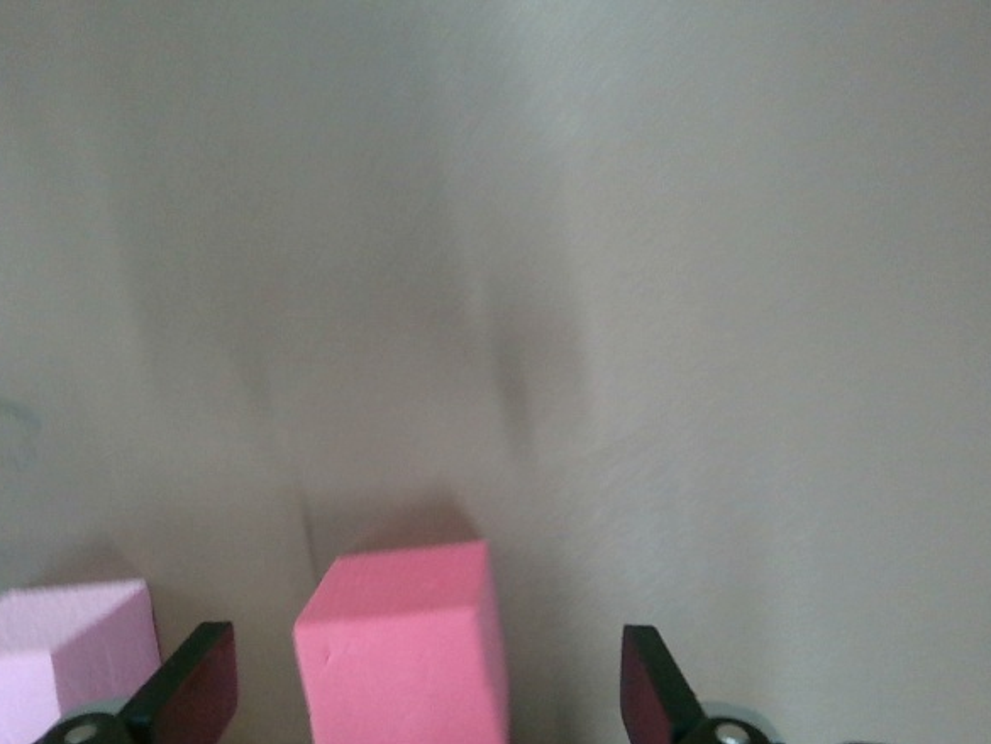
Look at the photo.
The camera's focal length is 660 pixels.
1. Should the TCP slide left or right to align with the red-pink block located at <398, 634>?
Left.
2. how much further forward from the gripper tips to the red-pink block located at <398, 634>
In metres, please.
0.03 metres.
